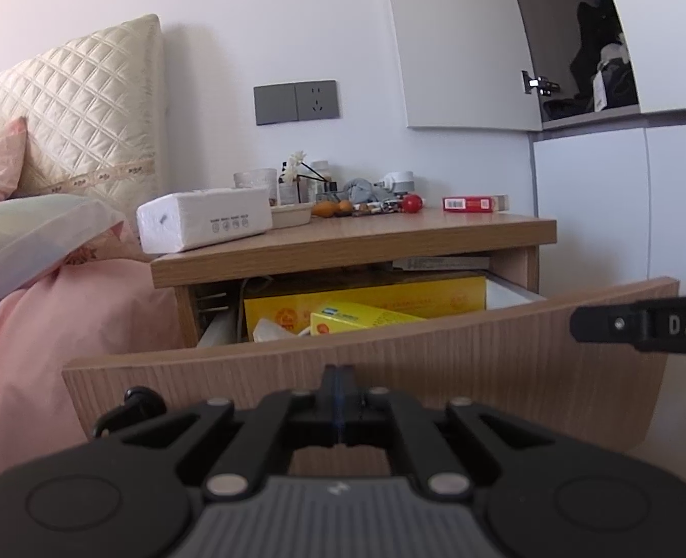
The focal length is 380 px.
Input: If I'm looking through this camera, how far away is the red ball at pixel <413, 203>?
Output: 56.3 centimetres
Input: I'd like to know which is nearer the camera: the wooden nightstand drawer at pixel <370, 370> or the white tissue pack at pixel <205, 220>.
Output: the wooden nightstand drawer
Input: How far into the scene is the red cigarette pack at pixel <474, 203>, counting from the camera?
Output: 48.8 centimetres
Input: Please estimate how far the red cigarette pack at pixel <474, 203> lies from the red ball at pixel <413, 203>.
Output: 10.5 centimetres
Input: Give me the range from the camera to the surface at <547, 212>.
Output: 79.2 centimetres
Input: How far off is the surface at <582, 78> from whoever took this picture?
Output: 72.8 centimetres
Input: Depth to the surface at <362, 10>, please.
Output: 68.5 centimetres
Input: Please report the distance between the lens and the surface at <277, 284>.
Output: 38.1 centimetres
